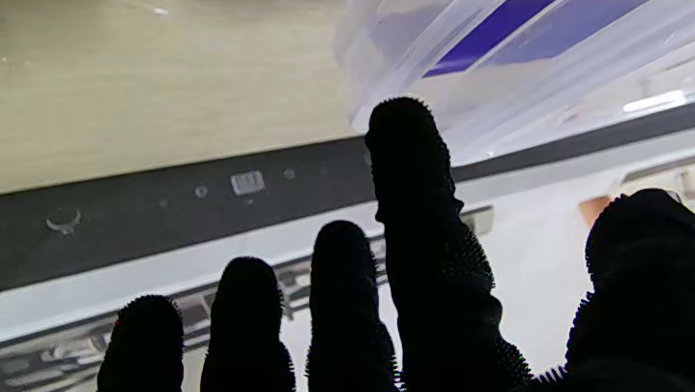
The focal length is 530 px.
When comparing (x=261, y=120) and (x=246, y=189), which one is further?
(x=246, y=189)

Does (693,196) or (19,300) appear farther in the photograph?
(693,196)

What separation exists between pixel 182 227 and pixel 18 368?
0.139m

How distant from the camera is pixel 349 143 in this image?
51.2 cm

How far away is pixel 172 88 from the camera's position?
0.282 meters

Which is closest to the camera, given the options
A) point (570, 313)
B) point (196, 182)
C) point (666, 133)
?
point (196, 182)

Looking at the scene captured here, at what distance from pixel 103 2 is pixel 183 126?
162 mm

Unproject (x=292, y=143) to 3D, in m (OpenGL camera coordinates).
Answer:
(-0.047, 0.046, -0.466)

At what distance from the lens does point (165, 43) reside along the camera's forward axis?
22.7 centimetres

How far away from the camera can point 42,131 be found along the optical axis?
0.297m

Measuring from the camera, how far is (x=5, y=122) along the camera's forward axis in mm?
277

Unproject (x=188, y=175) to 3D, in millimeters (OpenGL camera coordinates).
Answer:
(-131, 18, -450)

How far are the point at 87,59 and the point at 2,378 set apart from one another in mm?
253

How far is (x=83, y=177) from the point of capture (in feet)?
1.349

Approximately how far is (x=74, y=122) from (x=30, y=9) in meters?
0.125

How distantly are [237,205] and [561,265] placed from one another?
352 millimetres

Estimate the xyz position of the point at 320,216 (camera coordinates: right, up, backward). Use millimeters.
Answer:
(-23, -17, -484)

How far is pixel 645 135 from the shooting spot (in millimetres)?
652

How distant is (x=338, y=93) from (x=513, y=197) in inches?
11.28

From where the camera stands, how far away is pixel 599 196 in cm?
61.3

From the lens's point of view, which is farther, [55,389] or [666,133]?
[666,133]

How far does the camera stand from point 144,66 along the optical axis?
247 mm

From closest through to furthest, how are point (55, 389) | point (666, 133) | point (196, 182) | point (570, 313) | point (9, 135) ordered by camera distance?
point (9, 135) → point (55, 389) → point (196, 182) → point (570, 313) → point (666, 133)
